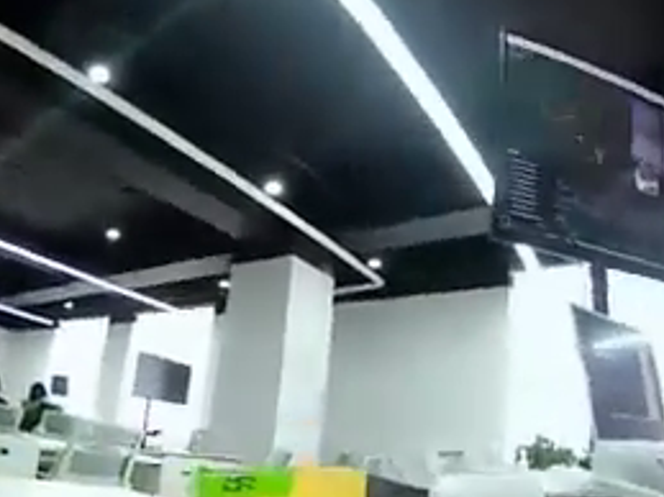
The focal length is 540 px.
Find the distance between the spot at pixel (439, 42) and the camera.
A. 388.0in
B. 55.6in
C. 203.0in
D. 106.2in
D

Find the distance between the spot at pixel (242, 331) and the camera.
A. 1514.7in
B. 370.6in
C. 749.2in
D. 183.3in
D

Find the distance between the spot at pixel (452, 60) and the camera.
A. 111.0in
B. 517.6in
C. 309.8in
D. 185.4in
A

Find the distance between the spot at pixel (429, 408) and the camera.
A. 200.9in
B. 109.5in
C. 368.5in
A

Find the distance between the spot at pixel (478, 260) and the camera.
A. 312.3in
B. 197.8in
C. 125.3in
B

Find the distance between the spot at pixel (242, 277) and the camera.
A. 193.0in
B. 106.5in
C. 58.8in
A

